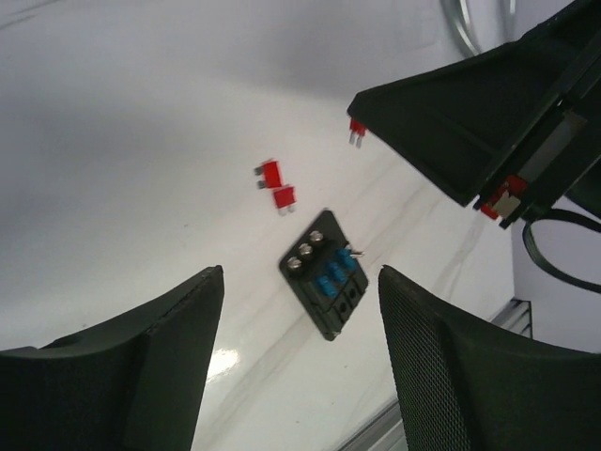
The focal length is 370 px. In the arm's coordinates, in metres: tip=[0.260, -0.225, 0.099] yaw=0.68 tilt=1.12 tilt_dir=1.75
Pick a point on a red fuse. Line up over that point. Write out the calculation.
Red fuse: pixel (268, 169)
Where the gripper would land: (178, 261)
Gap right in the image ≈ 0.065 m
Gap up in the image ≈ 0.062 m
Image right, in the arm's axes = (cos(yaw), sin(yaw)) = (cos(0.68), sin(0.68)) = (0.778, 0.629)
Image up, in the arm's axes = (-sin(yaw), cos(yaw)) = (-0.629, 0.778)
Move = gap right * image right + gap up * image up = 0.065 * (0.778, 0.629) + 0.062 * (-0.629, 0.778) = (0.012, 0.089) m
New position = tip + move = (0.260, -0.225) + (0.012, 0.089) = (0.272, -0.136) m
Length of the move = sqrt(0.012^2 + 0.089^2) = 0.090 m
Lined up to begin with (within 0.02 m)? 0.090 >= 0.02, so no
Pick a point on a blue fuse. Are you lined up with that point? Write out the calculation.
Blue fuse: pixel (324, 284)
Where the gripper would land: (178, 261)
Gap right in the image ≈ 0.099 m
Gap up in the image ≈ -0.019 m
Image right, in the arm's axes = (cos(yaw), sin(yaw)) = (cos(0.68), sin(0.68)) = (0.778, 0.629)
Image up, in the arm's axes = (-sin(yaw), cos(yaw)) = (-0.629, 0.778)
Move = gap right * image right + gap up * image up = 0.099 * (0.778, 0.629) + (-0.019) * (-0.629, 0.778) = (0.089, 0.047) m
New position = tip + move = (0.260, -0.225) + (0.089, 0.047) = (0.349, -0.178) m
Length of the move = sqrt(0.089^2 + 0.047^2) = 0.101 m
Lined up (within 0.02 m)? 0.101 >= 0.02, so no
